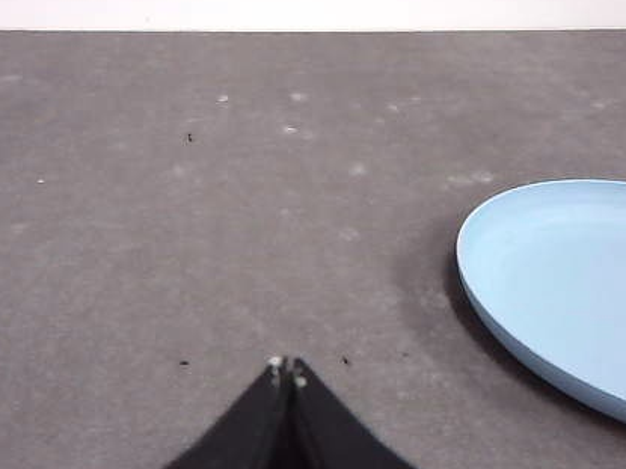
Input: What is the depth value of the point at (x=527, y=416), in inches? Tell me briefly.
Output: The point at (x=527, y=416) sits 11.4 in from the camera.
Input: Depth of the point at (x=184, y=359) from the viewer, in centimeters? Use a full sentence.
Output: The point at (x=184, y=359) has a depth from the camera of 30.7 cm.
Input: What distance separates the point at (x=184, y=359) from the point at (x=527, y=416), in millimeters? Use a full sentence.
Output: The direct distance between the point at (x=184, y=359) and the point at (x=527, y=416) works out to 149 mm.
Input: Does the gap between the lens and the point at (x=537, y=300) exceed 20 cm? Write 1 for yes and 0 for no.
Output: 1
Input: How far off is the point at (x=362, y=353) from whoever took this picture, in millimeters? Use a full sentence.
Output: Along the camera's viewing axis, the point at (x=362, y=353) is 317 mm out.
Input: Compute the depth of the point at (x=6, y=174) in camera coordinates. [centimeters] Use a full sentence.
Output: The point at (x=6, y=174) appears at a camera distance of 44.7 cm.
